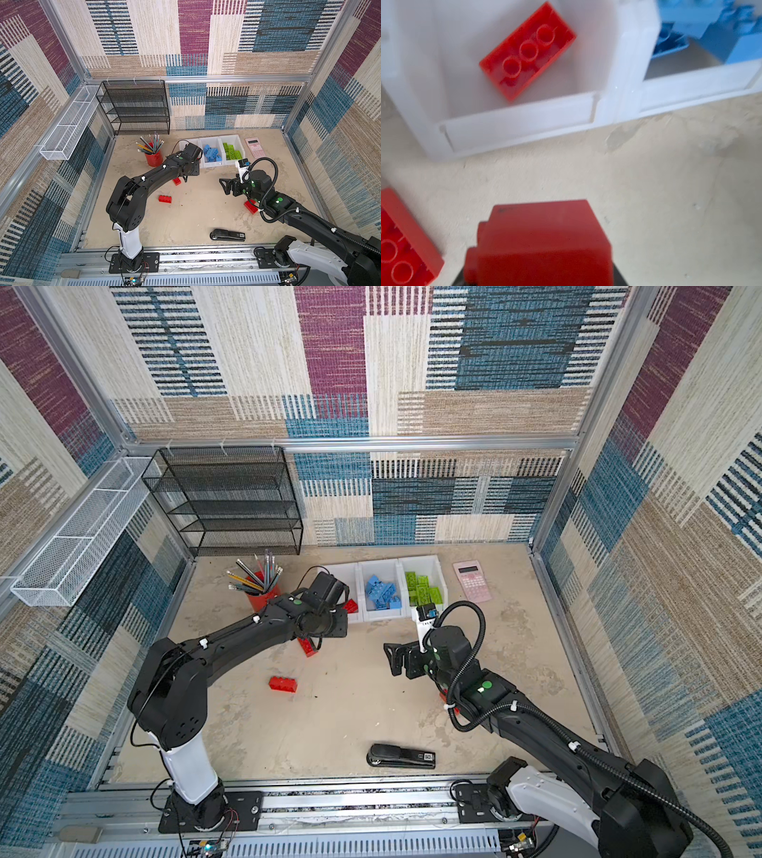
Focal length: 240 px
how much further back is the point at (458, 137) compared to the red lego at (542, 249)
[1] 6.1 cm
[2] 3.0 cm
[3] 12.4 cm
Answer:
1
the depth at the point at (712, 105)?
[1] 45.3 cm
[2] 22.3 cm
Answer:
2
Along the viewing direction, how far away is the point at (434, 186)?
[1] 35.5 cm
[2] 76.8 cm
[3] 7.6 cm
[4] 16.4 cm
Answer:
4
Find the distance between the point at (732, 53) and the camera.
[1] 10.4 cm
[2] 6.5 cm
[3] 16.6 cm
[4] 26.6 cm
Answer:
3
